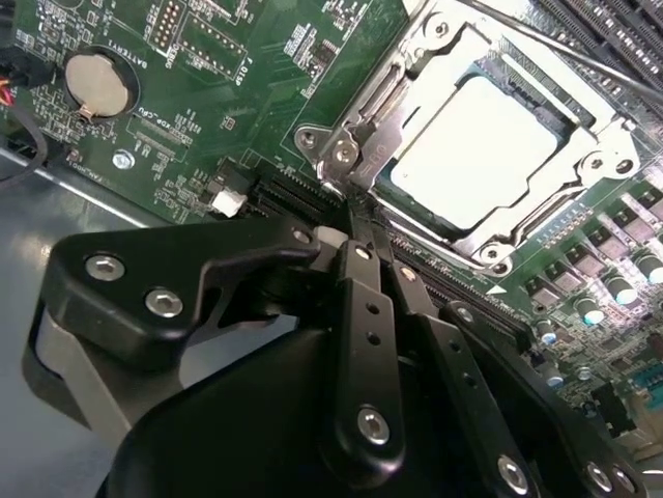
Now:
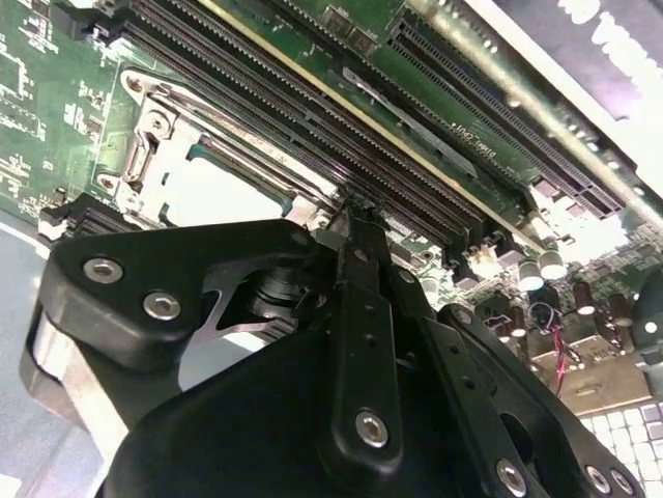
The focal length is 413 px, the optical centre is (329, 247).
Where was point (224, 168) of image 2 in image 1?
[504, 91]
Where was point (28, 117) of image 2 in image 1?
[232, 50]
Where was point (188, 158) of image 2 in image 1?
[458, 82]
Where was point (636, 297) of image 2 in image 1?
out of view
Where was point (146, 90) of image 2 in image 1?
out of view
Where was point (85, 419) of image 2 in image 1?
on the gripper
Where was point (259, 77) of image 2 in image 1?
out of view
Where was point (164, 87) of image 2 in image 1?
out of view
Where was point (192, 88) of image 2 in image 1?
out of view
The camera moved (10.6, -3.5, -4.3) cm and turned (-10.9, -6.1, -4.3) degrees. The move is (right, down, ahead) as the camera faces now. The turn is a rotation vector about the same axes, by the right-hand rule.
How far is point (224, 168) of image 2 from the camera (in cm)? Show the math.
In image 1: (504, 91)
Lens distortion: small
Corrected for the turn = (504, 91) rotated by (10.9, 6.1, 4.3) degrees = (596, -2)
Shift in x = 596 − 224 = 372 px
Pixels from centre = 596 − 329 = 267 px
Depth = (focal length × move right − pixels from centre × move ahead) ÷ shift = (413 × 10.6 − 267 × (-4.3)) ÷ 372 = (4377.8 − (-1148.1)) ÷ 372 = 5525.9 ÷ 372 = 14.9 cm
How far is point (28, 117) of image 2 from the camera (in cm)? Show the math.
In image 1: (232, 50)
Lens distortion: small
Corrected for the turn = (232, 50) rotated by (10.9, 6.1, 4.3) degrees = (288, -59)
Shift in x = 288 − 28 = 260 px
Pixels from centre = 288 − 329 = -41 px
Depth = (focal length × move right − pixels from centre × move ahead) ÷ shift = (413 × 10.6 − (-41) × (-4.3)) ÷ 260 = (4377.8 − 176.3) ÷ 260 = 4201.5 ÷ 260 = 16.2 cm
